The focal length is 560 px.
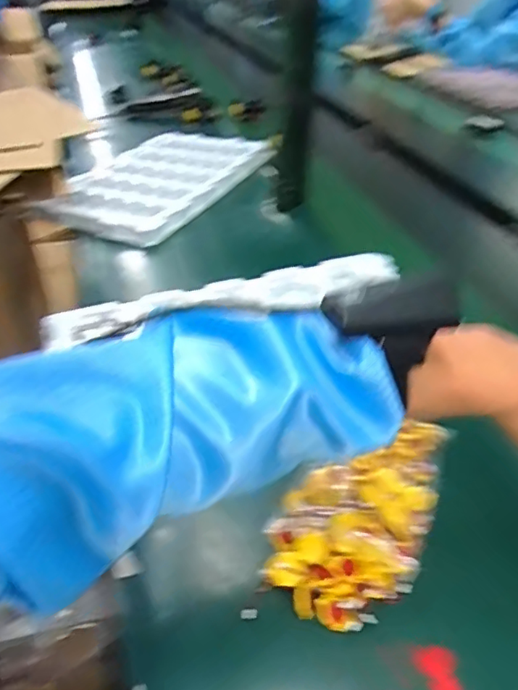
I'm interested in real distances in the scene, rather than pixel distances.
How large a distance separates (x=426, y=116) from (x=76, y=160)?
4.187ft

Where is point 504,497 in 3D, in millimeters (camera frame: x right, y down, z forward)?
(200, 125, 451)

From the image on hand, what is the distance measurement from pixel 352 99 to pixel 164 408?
187.5cm

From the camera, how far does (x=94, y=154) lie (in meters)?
1.212

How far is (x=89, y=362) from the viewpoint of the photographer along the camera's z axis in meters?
0.275

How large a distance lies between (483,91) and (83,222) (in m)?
1.157

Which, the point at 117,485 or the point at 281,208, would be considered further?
the point at 281,208

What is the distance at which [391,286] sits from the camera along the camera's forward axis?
299 mm

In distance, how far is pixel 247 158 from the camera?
1.065m

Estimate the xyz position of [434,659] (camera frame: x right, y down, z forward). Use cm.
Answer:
(11.4, 20.4, 34.8)

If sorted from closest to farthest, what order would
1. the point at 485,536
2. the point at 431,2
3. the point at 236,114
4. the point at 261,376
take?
1. the point at 261,376
2. the point at 485,536
3. the point at 236,114
4. the point at 431,2

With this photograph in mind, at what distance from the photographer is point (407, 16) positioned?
1.753 metres

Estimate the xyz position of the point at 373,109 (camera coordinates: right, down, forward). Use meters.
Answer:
(0.381, -0.778, 1.976)

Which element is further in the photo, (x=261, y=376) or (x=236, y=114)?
(x=236, y=114)

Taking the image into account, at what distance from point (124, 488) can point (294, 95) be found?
0.680 m

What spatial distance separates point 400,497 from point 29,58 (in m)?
2.065

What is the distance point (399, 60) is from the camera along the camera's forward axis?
1.801 meters

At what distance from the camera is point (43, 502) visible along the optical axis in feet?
0.773

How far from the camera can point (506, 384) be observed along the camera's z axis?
334 mm

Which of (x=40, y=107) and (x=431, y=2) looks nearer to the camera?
(x=40, y=107)

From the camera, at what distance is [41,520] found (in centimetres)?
23.5

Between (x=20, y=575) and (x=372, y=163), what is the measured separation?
3.794 feet

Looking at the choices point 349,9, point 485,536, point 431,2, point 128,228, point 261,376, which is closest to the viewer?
point 261,376
